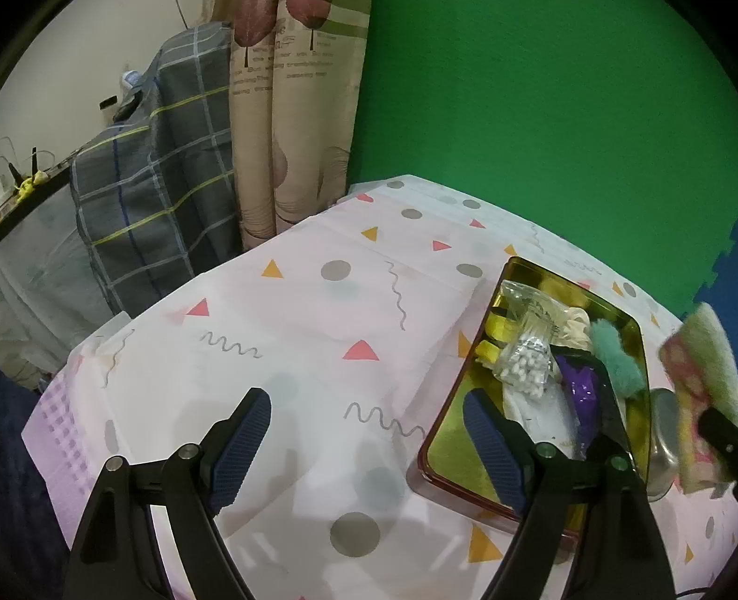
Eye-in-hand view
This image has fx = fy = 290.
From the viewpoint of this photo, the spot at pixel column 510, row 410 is 173 mm away.
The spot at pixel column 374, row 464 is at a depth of 169 mm.
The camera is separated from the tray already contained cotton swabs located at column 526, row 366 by 174 mm.
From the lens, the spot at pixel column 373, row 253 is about 335 mm away.
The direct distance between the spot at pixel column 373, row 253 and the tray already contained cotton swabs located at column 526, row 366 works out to 215 mm.
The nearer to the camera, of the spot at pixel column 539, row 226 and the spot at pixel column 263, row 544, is the spot at pixel column 263, row 544.
